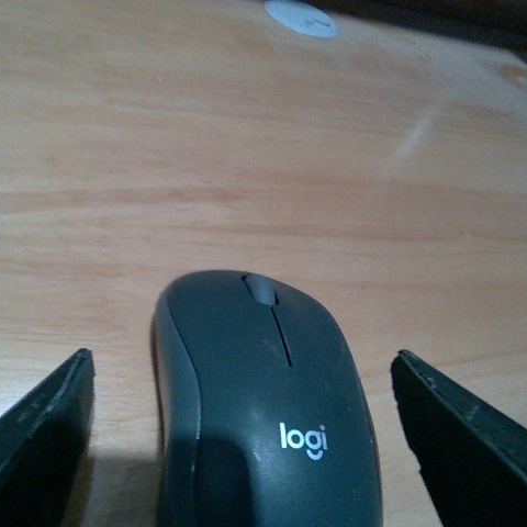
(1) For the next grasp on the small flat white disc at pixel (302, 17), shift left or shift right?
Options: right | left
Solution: right
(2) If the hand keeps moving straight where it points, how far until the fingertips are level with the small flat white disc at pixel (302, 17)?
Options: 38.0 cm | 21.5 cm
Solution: 38.0 cm
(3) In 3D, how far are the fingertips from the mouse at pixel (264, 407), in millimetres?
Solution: 15 mm
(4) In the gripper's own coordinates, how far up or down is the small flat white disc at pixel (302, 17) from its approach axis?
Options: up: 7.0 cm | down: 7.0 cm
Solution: up: 7.0 cm
